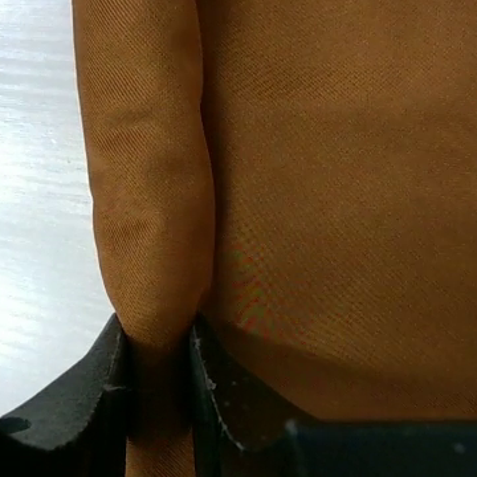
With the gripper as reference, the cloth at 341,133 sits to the right.
